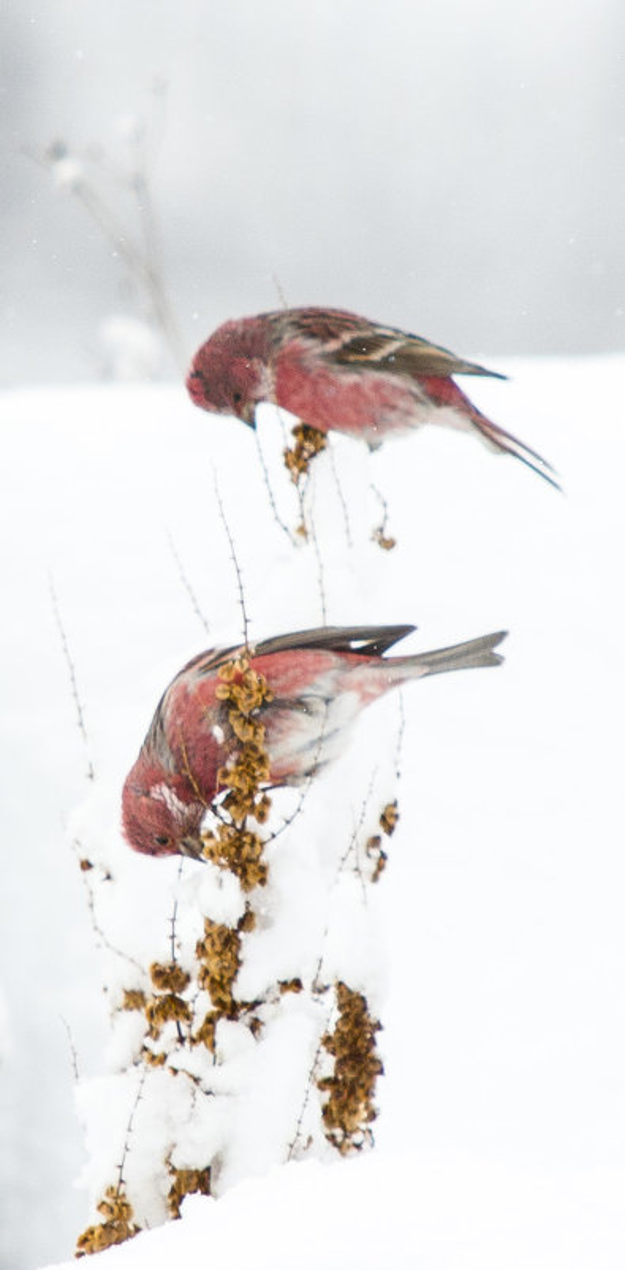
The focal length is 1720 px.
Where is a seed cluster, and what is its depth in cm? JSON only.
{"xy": [350, 1074], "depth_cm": 63.1}
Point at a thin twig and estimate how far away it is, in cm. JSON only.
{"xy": [71, 680], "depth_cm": 60.6}
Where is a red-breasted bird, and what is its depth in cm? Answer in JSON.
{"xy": [287, 718], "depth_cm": 59.6}
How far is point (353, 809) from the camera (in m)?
0.648
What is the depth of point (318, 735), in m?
0.602
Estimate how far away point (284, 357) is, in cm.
62.0
